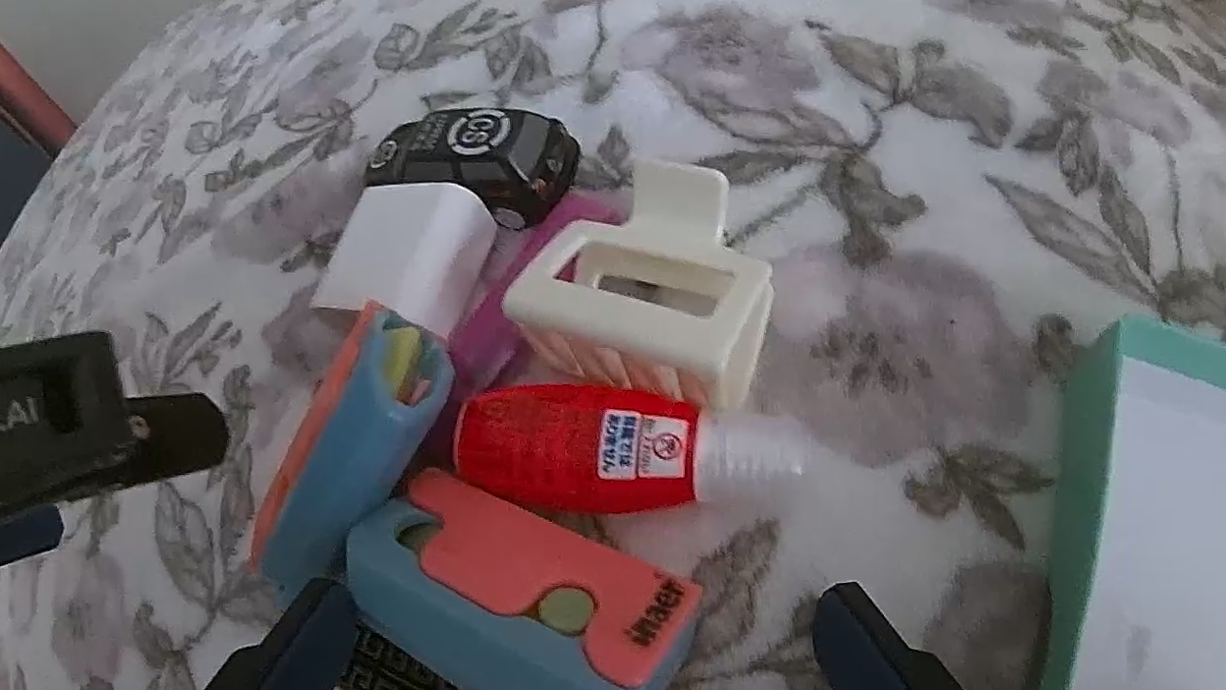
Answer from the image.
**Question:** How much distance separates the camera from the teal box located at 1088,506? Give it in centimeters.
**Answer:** The depth is 8.3 cm.

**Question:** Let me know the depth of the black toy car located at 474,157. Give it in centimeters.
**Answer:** 15.7 cm or so.

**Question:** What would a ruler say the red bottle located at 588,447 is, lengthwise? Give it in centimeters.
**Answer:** Looks like 7.5 cm.

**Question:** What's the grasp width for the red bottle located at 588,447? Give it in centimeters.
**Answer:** Maybe 2.5 cm.

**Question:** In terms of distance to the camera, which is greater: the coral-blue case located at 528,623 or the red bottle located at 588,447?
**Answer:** Looks like the red bottle.

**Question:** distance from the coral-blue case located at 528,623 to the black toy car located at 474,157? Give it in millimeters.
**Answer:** approx 123 mm

